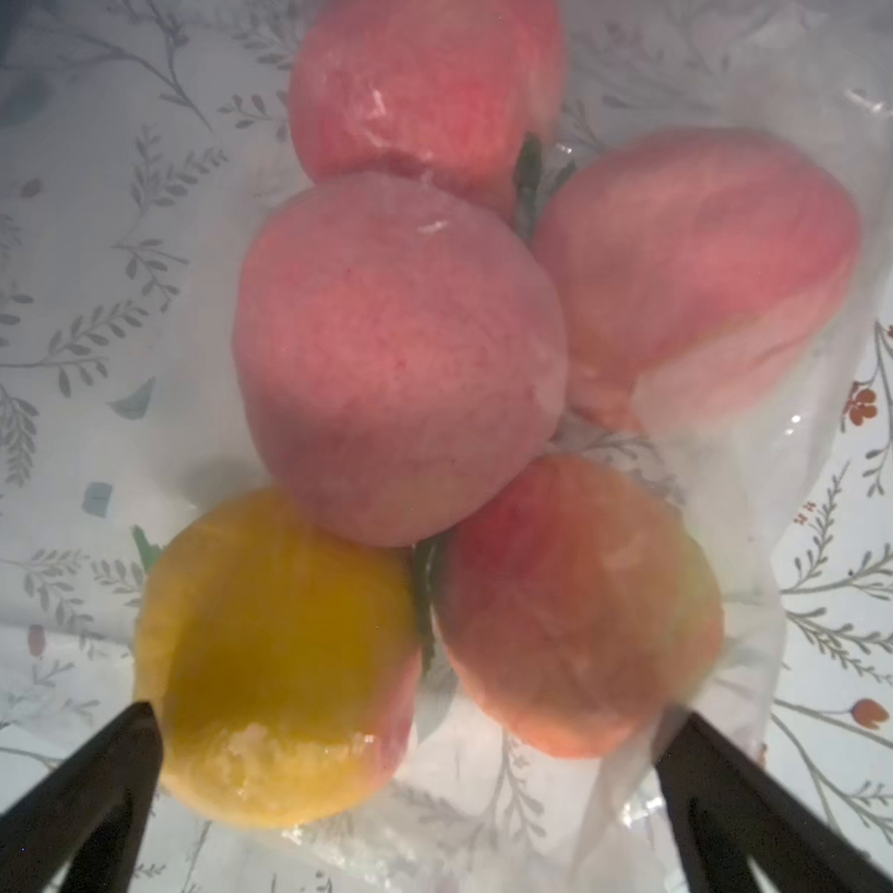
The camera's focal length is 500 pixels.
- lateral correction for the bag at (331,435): Left
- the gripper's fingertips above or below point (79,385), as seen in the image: Below
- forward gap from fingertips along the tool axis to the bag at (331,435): 3 cm
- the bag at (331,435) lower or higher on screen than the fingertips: Higher
